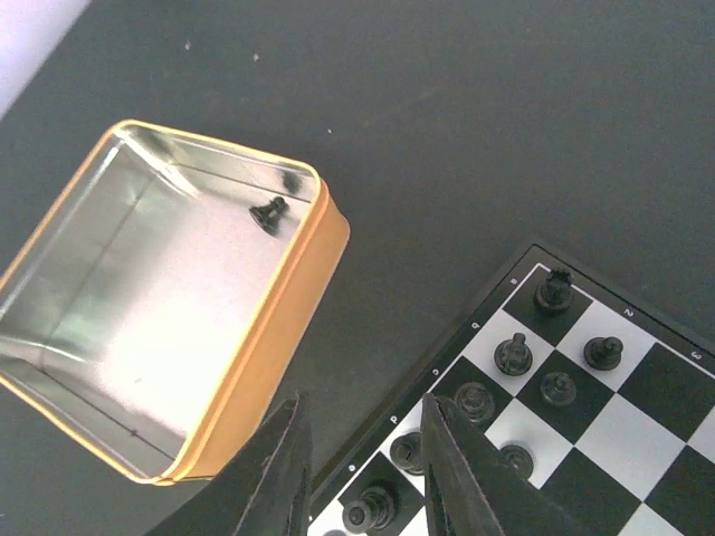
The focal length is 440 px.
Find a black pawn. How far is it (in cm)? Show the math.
Pixel: (512, 354)
Edges: (506, 340), (520, 375)
Apparent size = √((520 - 506)² + (375 - 340)²) = 38 px
Physical size ≈ 1.8 cm
Distance from the camera = focal length · physical size / apparent size = 440 · 1.8 / 38 = 20.8 cm
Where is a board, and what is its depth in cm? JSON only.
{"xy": [623, 457], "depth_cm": 18.8}
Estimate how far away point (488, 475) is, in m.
0.061
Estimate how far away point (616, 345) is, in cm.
18.5
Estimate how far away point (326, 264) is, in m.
0.265
